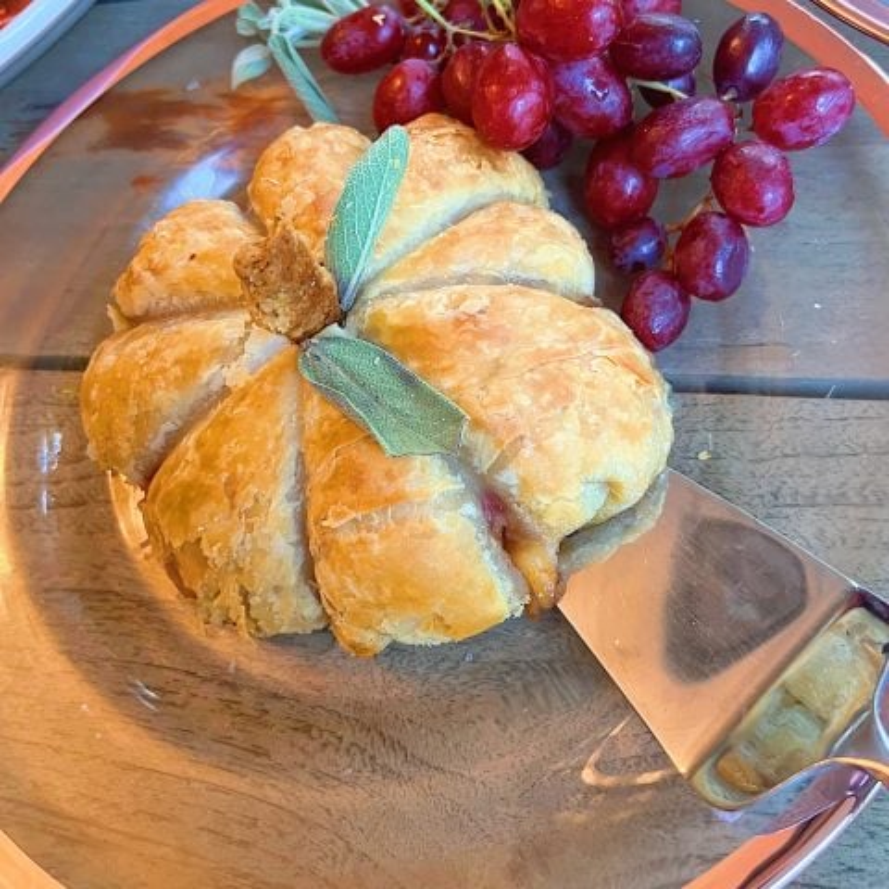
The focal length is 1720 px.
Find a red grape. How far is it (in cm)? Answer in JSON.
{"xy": [804, 108], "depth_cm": 41.8}
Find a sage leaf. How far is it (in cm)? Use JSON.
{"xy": [365, 212], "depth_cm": 38.1}
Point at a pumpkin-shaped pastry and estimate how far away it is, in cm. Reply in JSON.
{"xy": [310, 460], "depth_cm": 37.8}
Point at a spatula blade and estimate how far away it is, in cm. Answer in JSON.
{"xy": [701, 617], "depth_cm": 38.5}
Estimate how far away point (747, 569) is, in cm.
38.9
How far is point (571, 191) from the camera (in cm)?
45.9
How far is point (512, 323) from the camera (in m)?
0.38
